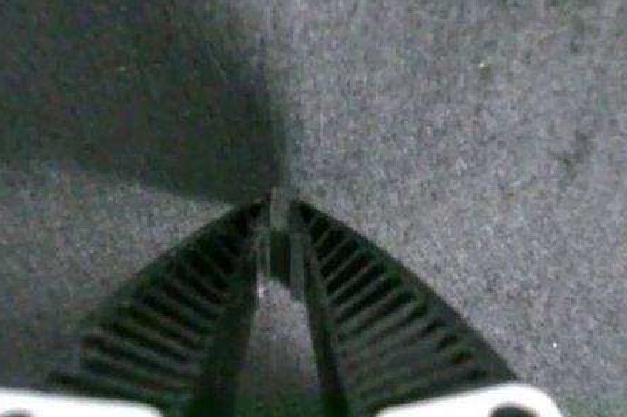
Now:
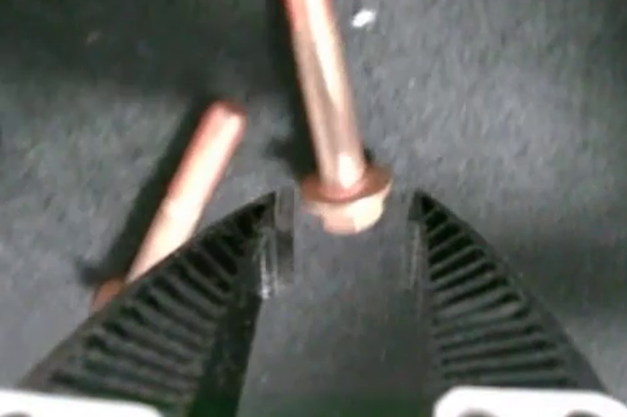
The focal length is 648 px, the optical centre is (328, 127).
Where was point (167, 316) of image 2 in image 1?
on the gripper
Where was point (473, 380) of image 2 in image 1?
on the gripper
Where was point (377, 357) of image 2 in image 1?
out of view
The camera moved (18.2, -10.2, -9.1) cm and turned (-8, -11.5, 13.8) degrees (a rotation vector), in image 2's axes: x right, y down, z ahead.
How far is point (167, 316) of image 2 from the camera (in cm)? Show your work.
In image 1: it moves with the camera, so can't triangulate
Depth by eye ~ 9.4 cm
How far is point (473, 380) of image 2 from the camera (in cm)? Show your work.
In image 1: it moves with the camera, so can't triangulate
Depth by eye ~ 8.4 cm
